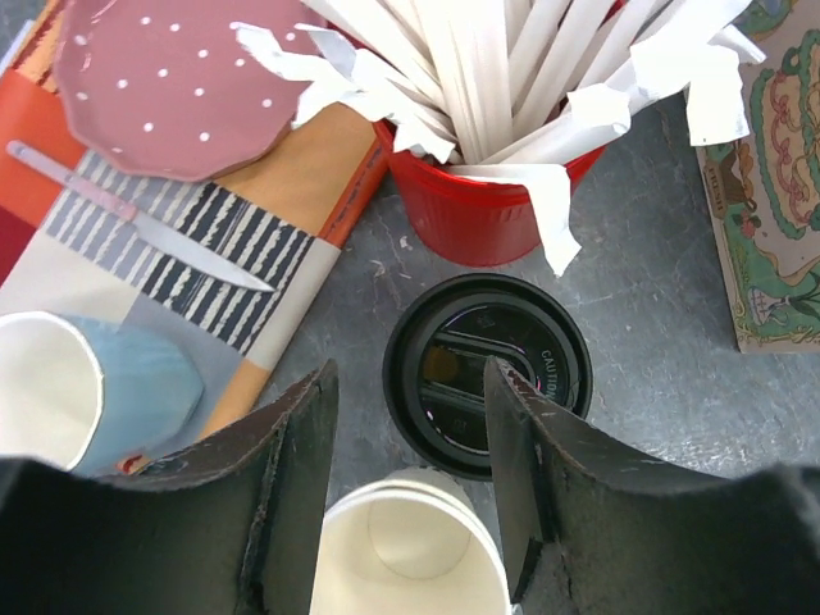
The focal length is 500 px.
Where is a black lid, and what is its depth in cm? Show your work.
Pixel: (477, 317)
Opposite edges: (397, 424), (567, 314)
Size in pixels = √((567 - 397)² + (424 - 314)²) = 202 px
Actual size ≈ 8.5 cm
Distance from the camera = focal length × actual size / size in pixels = 500 × 8.5 / 202 = 21.0 cm
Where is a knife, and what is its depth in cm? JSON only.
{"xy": [151, 231], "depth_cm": 35.3}
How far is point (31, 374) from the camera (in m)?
0.271
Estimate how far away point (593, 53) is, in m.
0.187
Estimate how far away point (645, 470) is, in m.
0.072
